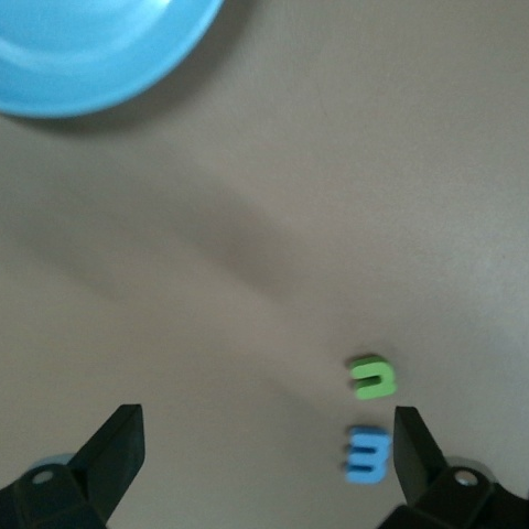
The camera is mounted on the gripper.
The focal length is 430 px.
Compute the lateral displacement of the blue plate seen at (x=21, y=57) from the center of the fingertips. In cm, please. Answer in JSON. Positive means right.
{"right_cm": -12.4}

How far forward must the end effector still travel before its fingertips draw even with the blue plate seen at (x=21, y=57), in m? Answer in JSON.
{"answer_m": 0.056}

